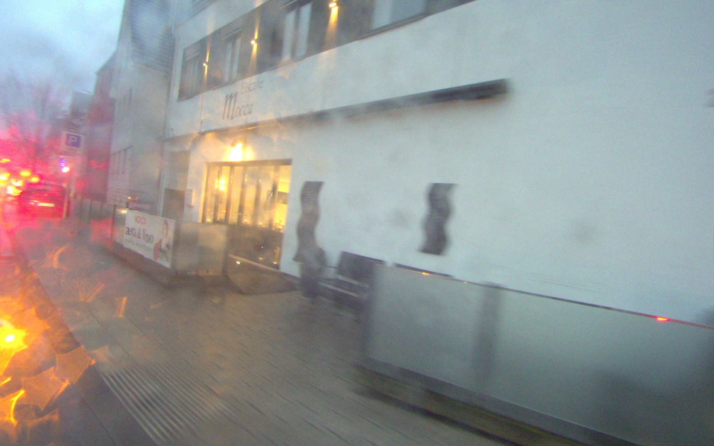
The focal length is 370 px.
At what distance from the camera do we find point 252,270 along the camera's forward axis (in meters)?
7.71

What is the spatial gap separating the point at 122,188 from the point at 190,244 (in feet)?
49.5

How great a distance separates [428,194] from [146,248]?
5.38 metres

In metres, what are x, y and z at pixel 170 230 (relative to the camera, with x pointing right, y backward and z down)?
(-3.24, -6.30, -0.05)

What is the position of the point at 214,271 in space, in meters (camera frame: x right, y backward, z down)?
(-2.66, -6.75, 0.68)

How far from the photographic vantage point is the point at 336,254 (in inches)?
267

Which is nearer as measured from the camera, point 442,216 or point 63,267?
point 442,216

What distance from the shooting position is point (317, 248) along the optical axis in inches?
264

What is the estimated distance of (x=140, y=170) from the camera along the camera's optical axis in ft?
55.9

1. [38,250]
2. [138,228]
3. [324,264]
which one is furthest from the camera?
[38,250]

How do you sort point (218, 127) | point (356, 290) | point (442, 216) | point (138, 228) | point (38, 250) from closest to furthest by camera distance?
point (442, 216)
point (356, 290)
point (138, 228)
point (38, 250)
point (218, 127)

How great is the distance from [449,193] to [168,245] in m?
4.79

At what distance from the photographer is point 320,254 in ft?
21.7

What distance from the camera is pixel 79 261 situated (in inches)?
303

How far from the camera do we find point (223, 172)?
10.4 m

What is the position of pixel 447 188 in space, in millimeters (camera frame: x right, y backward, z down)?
(1282, -5280, -610)

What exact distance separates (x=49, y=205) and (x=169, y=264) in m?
14.0

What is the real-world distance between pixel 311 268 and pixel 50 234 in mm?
9573

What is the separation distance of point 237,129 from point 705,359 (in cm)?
942

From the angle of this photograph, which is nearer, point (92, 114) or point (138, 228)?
point (138, 228)

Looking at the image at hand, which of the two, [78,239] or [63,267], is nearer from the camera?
[63,267]

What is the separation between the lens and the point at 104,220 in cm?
1013

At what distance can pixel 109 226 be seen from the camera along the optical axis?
9090 mm
